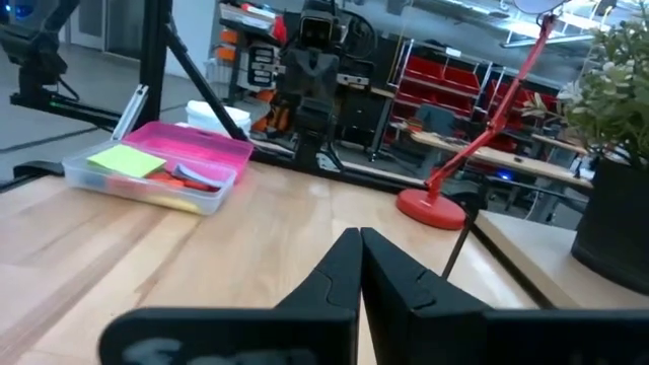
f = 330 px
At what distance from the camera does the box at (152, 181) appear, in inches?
Approx. 17.5 inches
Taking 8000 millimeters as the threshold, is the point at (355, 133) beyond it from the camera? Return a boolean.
False
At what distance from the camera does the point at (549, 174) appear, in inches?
Approx. 96.1 inches
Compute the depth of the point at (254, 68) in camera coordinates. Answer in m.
Approx. 0.476 meters
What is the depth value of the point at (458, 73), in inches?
Approx. 169.7 inches
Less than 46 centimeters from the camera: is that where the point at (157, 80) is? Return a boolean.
False
